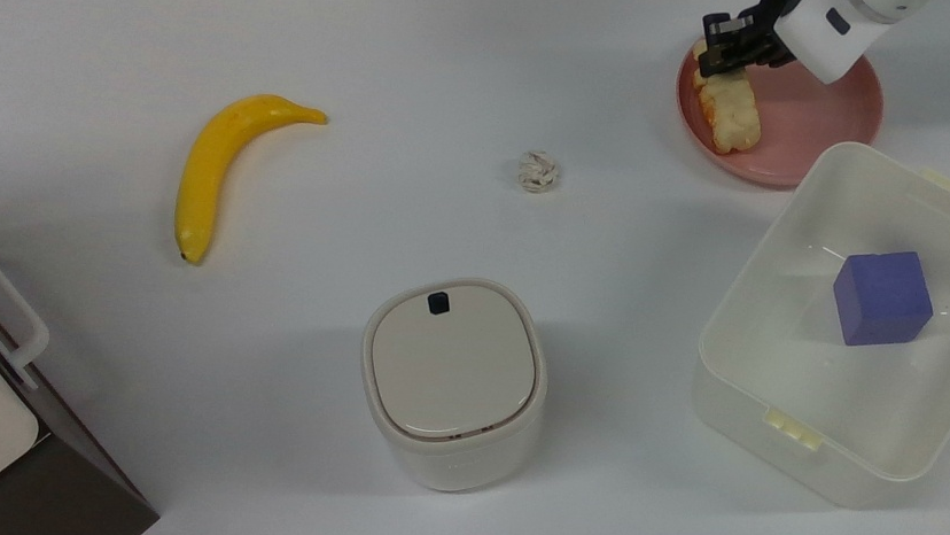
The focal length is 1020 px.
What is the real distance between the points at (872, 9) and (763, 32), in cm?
12.0
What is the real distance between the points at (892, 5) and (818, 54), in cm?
6.2
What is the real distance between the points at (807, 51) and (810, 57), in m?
0.006
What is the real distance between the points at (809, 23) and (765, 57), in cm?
15.9
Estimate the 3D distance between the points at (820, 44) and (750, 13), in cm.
11.5
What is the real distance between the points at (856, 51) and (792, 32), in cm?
5.3
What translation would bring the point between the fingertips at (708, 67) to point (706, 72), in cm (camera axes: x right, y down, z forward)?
-0.4, 0.8, -1.1
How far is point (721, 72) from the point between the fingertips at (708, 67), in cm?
1.7
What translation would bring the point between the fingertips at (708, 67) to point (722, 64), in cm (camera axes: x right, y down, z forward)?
0.7, 0.7, -4.1
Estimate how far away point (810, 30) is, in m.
0.756
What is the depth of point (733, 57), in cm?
91.7
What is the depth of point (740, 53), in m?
0.903
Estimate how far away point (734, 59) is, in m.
0.910
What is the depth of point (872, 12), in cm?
76.0
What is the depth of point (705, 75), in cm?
96.4
